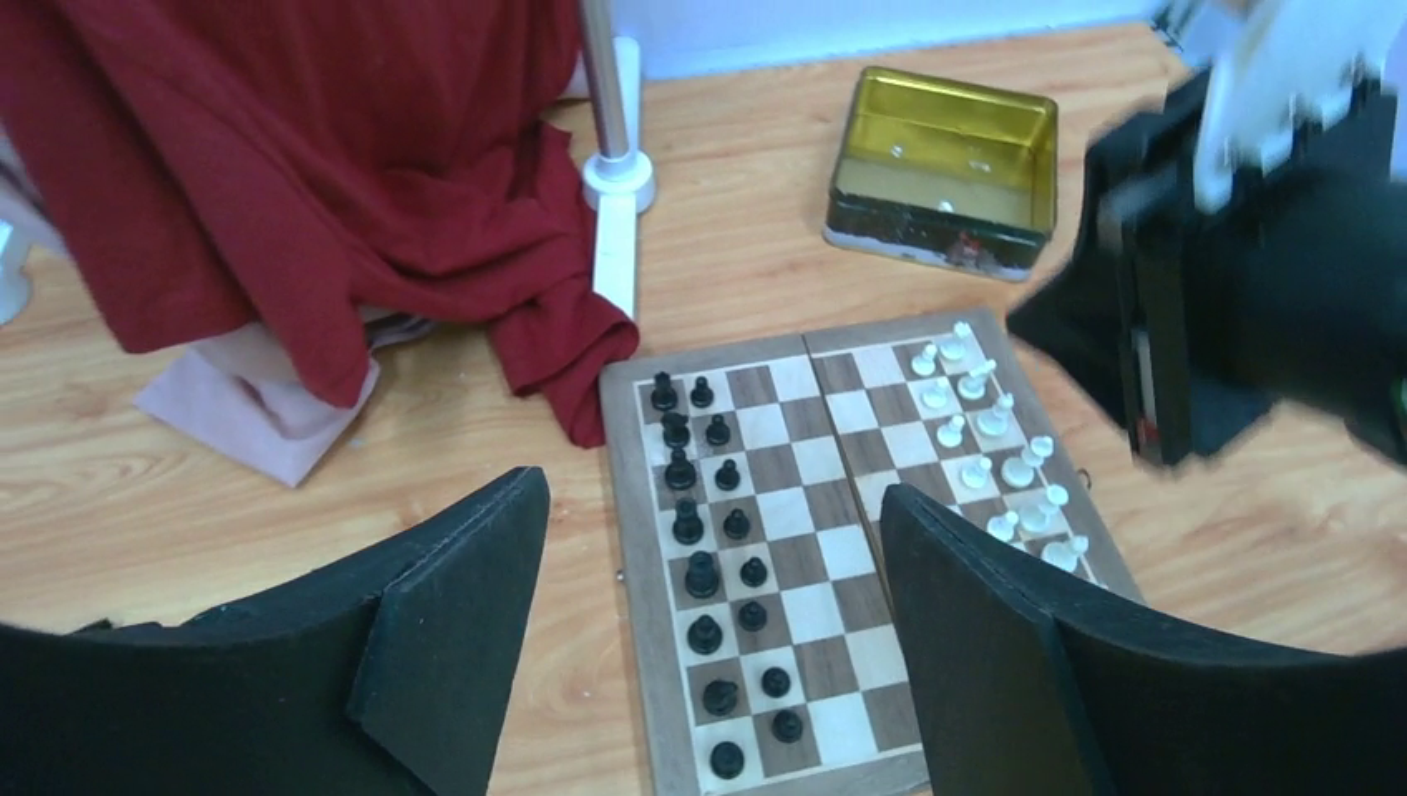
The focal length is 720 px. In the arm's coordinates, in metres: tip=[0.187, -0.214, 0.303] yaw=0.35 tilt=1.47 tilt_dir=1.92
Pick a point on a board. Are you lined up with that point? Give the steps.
Board: at (823, 410)
Spot straight below the gripper: (700, 727)
Gap right in the picture ~ 0.075 m
Gap up in the picture ~ 0.193 m
Picture right, in the arm's axes = (cos(yaw), sin(yaw)) = (cos(0.35), sin(0.35)) = (0.939, 0.343)
Picture up, in the arm's axes = (-sin(yaw), cos(yaw)) = (-0.343, 0.939)
Move = gap right * picture right + gap up * picture up = 0.075 * (0.939, 0.343) + 0.193 * (-0.343, 0.939) = (0.004, 0.207) m
Goal = tip + move = (0.187, -0.214) + (0.004, 0.207) = (0.191, -0.007) m
Length of the move = sqrt(0.004**2 + 0.207**2) = 0.207 m
Lined up (within 0.02 m)? 0.207 >= 0.02, so no
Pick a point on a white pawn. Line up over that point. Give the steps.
White pawn: at (921, 364)
Spot straight below the gripper: (700, 727)
Gap right in the picture ~ 0.144 m
Gap up in the picture ~ 0.231 m
Picture right, in the arm's axes = (cos(yaw), sin(yaw)) = (cos(0.35), sin(0.35)) = (0.939, 0.343)
Picture up, in the arm's axes = (-sin(yaw), cos(yaw)) = (-0.343, 0.939)
Move = gap right * picture right + gap up * picture up = 0.144 * (0.939, 0.343) + 0.231 * (-0.343, 0.939) = (0.056, 0.266) m
Goal = tip + move = (0.187, -0.214) + (0.056, 0.266) = (0.243, 0.052) m
Length of the move = sqrt(0.056**2 + 0.266**2) = 0.272 m
Lined up to begin with (within 0.02 m)? 0.272 >= 0.02, so no
